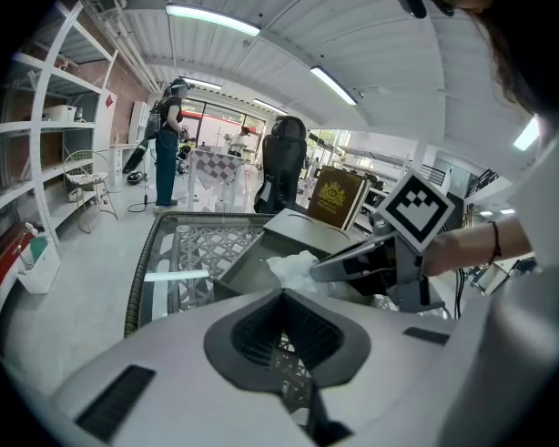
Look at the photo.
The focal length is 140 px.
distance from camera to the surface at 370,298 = 22.0 centimetres
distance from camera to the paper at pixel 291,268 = 19.3 centimetres
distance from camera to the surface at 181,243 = 24.1 centimetres
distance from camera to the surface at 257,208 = 118.4 centimetres
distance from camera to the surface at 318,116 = 370.0 centimetres
